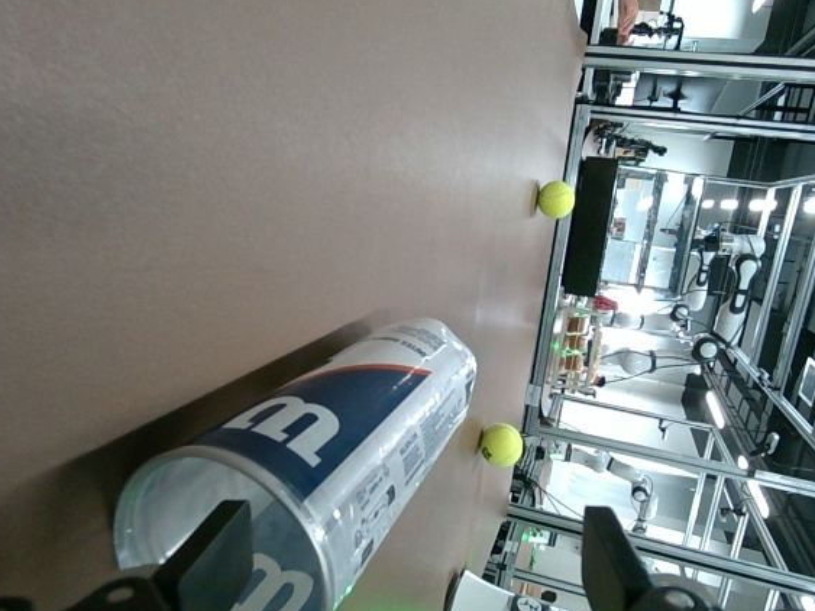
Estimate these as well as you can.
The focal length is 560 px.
Input: How far from the camera would you say the can at (327, 459) is?
Output: It's roughly 182 mm from the lens.
Input: How far left/right must the TCP travel to sit in line with the can at (327, 459)?
Output: Approximately 30 mm left.
